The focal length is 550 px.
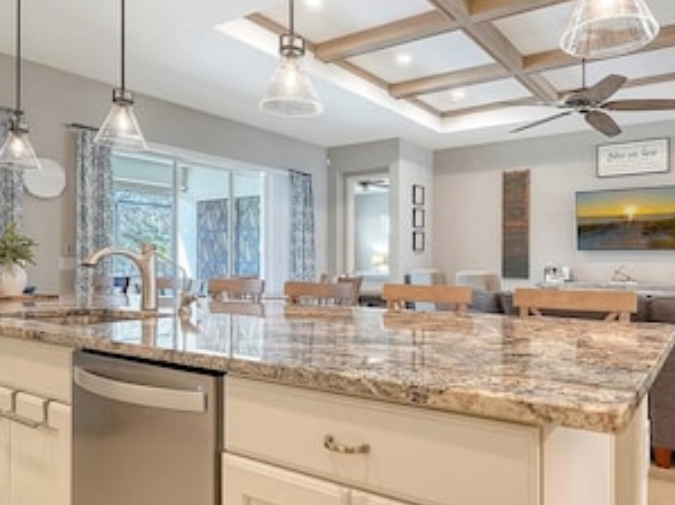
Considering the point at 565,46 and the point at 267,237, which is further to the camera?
the point at 267,237

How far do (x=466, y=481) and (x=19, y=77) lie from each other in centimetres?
465

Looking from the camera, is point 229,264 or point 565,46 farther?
point 229,264

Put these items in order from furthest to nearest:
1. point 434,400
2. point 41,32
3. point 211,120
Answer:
1. point 211,120
2. point 41,32
3. point 434,400

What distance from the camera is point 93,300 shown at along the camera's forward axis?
2.73m

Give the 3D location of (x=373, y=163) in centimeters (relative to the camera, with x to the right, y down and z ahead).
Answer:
(52, -119, 731)

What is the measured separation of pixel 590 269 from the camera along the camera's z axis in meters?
6.50

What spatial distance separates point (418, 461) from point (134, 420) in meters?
0.73

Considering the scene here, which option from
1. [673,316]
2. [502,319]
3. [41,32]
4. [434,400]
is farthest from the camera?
[41,32]

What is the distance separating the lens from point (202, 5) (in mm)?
3644

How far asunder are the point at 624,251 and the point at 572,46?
5020mm

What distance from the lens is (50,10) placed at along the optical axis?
3.84 metres

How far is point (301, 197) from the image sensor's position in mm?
7245

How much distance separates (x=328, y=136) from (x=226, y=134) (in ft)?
4.53

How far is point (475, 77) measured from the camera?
5.27 meters

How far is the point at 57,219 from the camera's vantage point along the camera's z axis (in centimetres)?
500

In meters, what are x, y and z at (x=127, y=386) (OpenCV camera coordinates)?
(-0.46, 0.30, 1.28)

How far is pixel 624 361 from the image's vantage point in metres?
1.06

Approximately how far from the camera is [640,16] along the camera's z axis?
1.69 meters

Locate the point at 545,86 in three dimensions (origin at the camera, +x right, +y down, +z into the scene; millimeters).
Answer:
(2183, -1724, 5521)

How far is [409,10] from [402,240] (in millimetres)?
3514

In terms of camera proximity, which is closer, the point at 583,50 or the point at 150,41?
the point at 583,50

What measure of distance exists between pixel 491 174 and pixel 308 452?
22.6 feet
